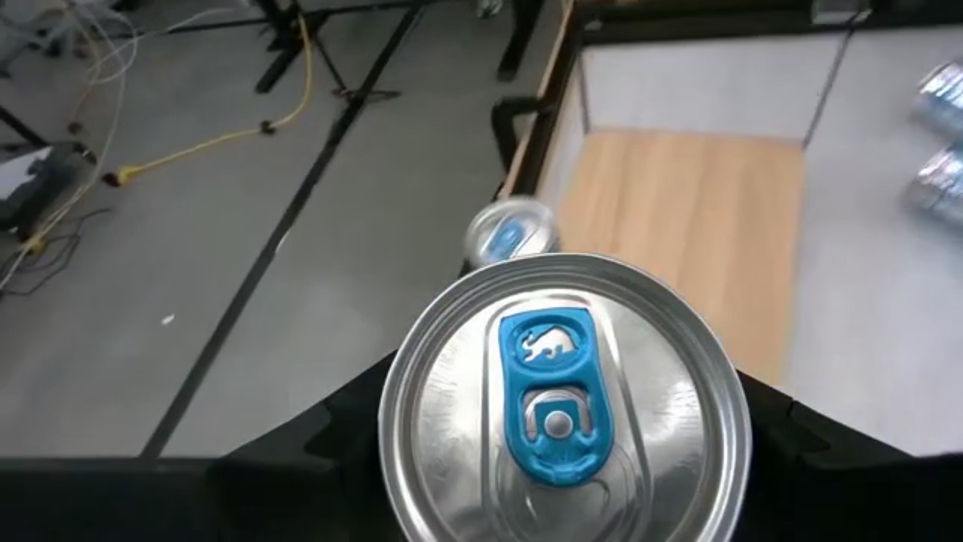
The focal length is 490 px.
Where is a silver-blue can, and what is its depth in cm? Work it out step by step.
Location: (941, 88)
Edge pixels: (938, 66), (938, 128)
Size in pixels = 128 - 66 = 62 px
True size: about 5.6 cm
Depth = focal length * true size / size in pixels = 490 * 5.6 / 62 = 44.3 cm
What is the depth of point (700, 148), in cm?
45.4
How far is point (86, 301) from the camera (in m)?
2.039
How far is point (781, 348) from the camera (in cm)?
33.7
